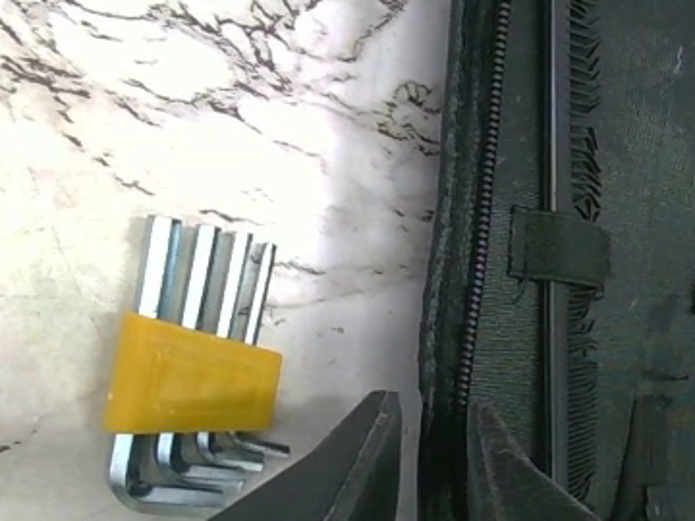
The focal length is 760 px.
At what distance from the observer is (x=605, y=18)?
0.19 m

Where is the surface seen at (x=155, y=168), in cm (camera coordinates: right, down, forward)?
(-3.8, -1.8, 16.1)

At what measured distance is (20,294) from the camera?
0.495 feet

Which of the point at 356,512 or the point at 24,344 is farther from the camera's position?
the point at 24,344

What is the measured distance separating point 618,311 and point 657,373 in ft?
0.08

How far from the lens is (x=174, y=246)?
0.16m

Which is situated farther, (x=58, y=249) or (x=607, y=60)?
(x=607, y=60)

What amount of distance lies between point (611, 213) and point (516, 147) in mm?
38

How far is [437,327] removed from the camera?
0.16m

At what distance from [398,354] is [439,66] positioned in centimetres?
7.1

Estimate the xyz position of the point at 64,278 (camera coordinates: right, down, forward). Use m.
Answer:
(-0.053, 0.004, 0.154)

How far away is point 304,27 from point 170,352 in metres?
0.08

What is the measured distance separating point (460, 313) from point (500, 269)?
16 millimetres

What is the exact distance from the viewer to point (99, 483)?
6.10 inches

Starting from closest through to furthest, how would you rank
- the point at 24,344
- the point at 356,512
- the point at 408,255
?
the point at 356,512 → the point at 24,344 → the point at 408,255

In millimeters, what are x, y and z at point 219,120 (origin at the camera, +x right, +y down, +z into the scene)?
(-26, -29, 166)

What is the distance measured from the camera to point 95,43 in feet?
0.52

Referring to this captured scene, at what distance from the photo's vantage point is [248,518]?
87 millimetres

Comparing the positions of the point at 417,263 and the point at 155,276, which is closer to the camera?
the point at 155,276

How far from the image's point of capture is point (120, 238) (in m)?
0.16

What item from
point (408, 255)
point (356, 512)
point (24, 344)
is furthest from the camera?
point (408, 255)

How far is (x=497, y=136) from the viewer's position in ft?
0.55

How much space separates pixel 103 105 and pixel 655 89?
0.456 ft
